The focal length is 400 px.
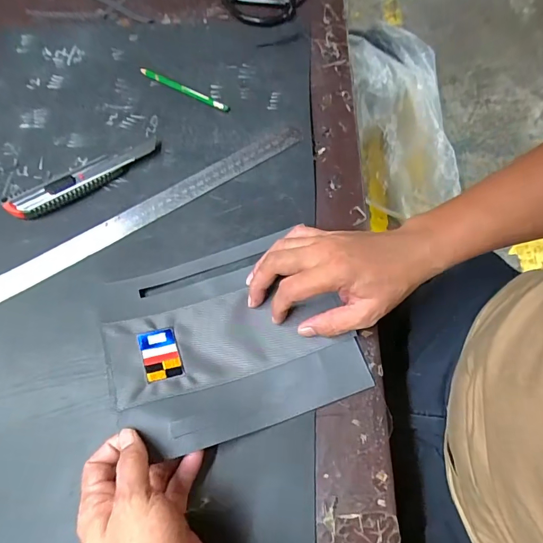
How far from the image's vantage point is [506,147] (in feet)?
4.72

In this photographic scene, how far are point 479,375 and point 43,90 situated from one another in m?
0.61

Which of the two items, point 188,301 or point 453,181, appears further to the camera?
point 453,181

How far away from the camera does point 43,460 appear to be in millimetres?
341

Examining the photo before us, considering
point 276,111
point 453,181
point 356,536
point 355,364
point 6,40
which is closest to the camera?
point 356,536

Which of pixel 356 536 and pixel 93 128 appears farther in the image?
pixel 93 128

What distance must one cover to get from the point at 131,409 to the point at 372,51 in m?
1.34

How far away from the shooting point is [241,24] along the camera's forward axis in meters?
0.56

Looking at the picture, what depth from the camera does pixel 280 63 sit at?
521mm

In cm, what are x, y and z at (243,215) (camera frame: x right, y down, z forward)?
(-3.1, -6.0, 43.0)

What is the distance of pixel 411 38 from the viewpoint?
1.40 meters

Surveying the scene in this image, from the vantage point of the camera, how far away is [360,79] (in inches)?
48.73

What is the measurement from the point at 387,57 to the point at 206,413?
52.33 inches

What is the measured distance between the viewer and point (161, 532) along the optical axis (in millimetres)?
245

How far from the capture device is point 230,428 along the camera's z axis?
1.085ft

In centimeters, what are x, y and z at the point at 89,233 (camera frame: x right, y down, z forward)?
(-19.6, -4.1, 43.0)

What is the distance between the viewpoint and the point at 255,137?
1.538 feet

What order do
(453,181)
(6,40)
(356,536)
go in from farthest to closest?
1. (453,181)
2. (6,40)
3. (356,536)

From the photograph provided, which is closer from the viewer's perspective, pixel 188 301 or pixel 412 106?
pixel 188 301

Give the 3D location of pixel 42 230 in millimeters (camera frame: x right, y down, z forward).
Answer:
(-251, -44, 437)

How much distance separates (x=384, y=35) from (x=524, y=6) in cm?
93.5

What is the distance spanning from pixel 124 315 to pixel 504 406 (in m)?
0.32

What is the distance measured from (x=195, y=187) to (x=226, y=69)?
189mm
